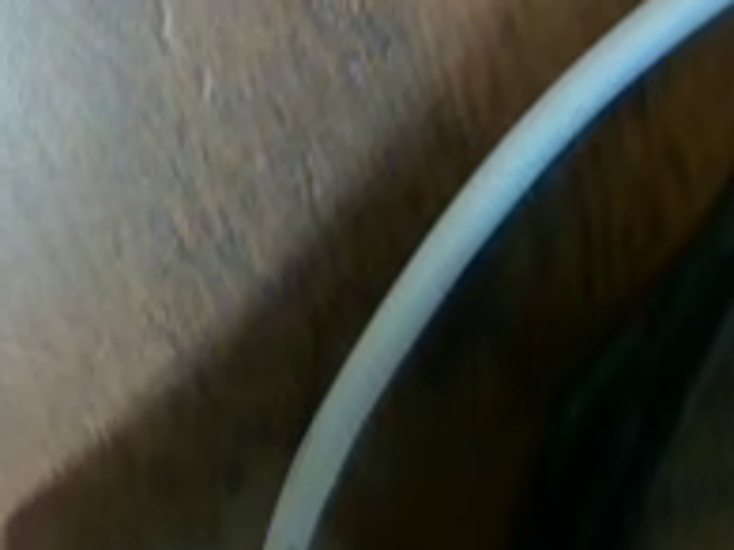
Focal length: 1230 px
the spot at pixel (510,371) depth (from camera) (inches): 3.3
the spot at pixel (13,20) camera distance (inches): 2.9
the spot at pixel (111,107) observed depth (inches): 3.0
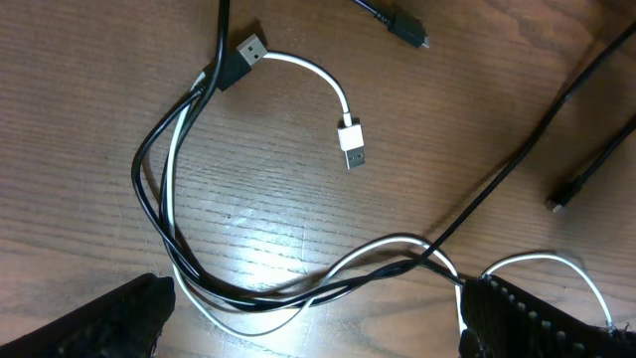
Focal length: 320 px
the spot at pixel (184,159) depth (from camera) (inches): 7.4
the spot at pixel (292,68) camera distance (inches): 7.1
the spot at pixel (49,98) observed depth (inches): 6.6
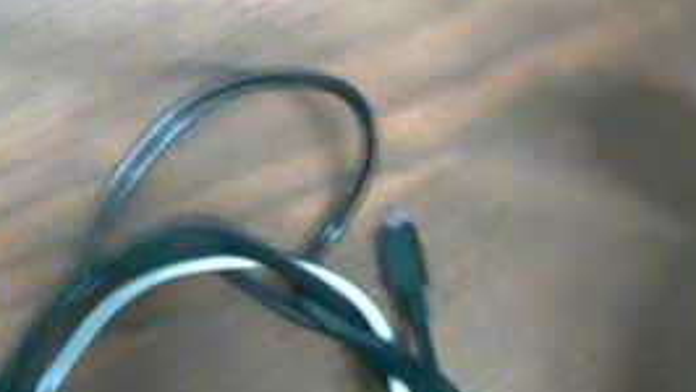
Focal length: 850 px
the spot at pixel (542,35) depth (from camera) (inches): 11.3
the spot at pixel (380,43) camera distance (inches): 11.1
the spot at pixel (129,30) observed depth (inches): 11.0
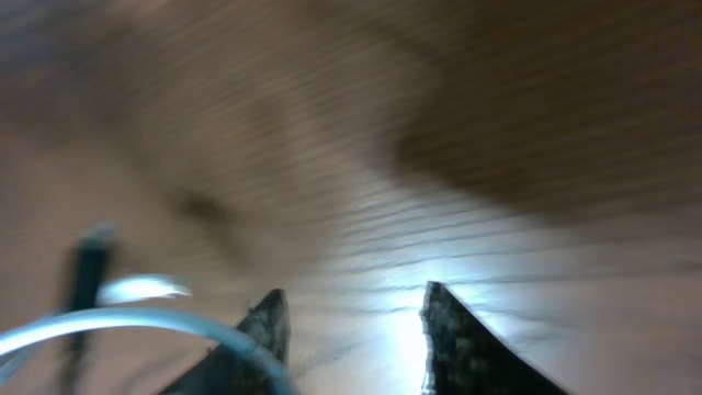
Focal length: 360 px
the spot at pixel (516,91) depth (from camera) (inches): 4.9
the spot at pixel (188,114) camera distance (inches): 7.1
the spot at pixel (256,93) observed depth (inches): 6.4
